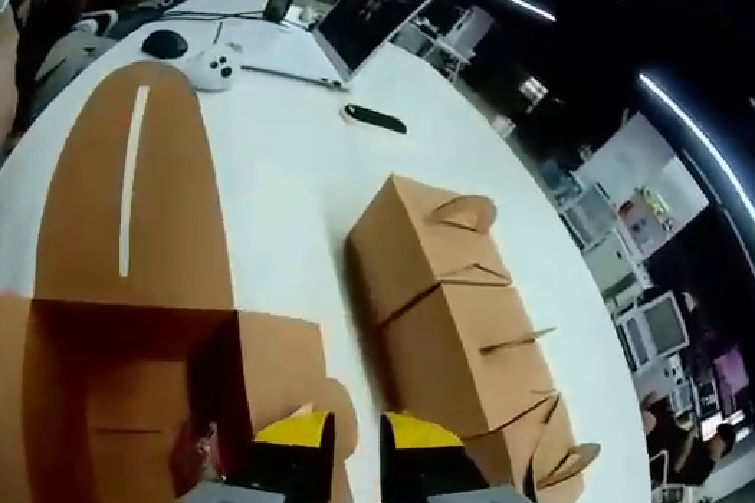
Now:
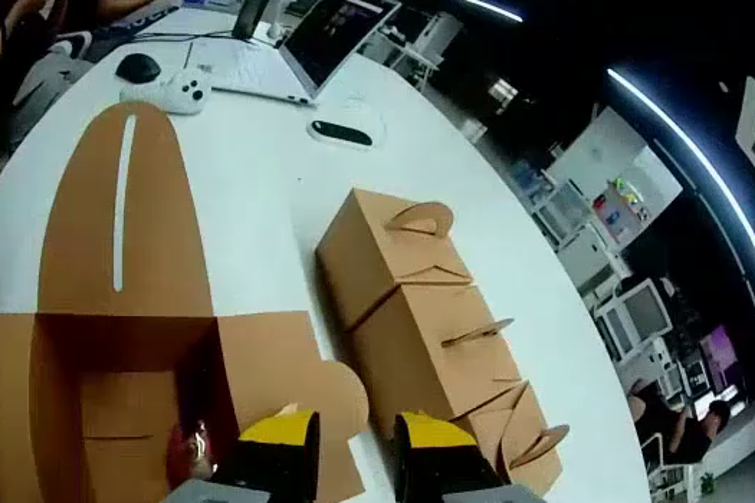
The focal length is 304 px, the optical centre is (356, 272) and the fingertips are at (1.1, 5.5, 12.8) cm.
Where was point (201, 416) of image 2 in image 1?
[213, 417]
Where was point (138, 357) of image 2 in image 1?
[149, 349]
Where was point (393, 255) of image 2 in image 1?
[433, 250]
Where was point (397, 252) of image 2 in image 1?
[438, 247]
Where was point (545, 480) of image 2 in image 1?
[568, 501]
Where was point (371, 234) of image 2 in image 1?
[412, 227]
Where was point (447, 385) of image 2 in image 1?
[484, 396]
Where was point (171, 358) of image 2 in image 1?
[185, 352]
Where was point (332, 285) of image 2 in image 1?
[365, 277]
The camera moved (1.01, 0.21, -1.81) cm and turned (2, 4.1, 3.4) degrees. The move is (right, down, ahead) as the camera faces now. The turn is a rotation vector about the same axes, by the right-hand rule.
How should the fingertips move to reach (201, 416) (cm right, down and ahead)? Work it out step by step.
Match in image 1: (213, 417)
Lens distortion: large, but it has little effect on this depth
Corrected for the turn = (213, 417) rotated by (-2, -4.1, -3.4) degrees = (192, 445)
Parallax in y = 445 − 416 = 29 px
Pixels from centre = 445 − 272 = 173 px
Depth = (focal length × move down − pixels from centre × move ahead) ÷ parallax = (304 × 0.21 − 173 × (-1.81)) ÷ 29 = (63.84 − (-313.13)) ÷ 29 = 376.97 ÷ 29 = 13.0 cm
Right of the camera ≈ -8.0 cm
Down from the camera ≈ 7.5 cm
Offset = (right, down, depth) − fingertips = (-8.0, 7.5, 13.0) − (1.1, 5.5, 12.8) = (-9.1, 2.0, 0.2) cm
Would closing now pinch that exact spot? no
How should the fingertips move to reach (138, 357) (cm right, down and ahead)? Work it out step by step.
Match in image 1: (149, 349)
Lens distortion: too large to triangulate
Depth by eye ≈ 13.4 cm
Right of the camera ≈ -12.2 cm
Down from the camera ≈ 4.8 cm
Offset = (right, down, depth) − fingertips = (-12.2, 4.8, 13.4) − (1.1, 5.5, 12.8) = (-13.3, -0.7, 0.6) cm
Would closing now pinch that exact spot? no
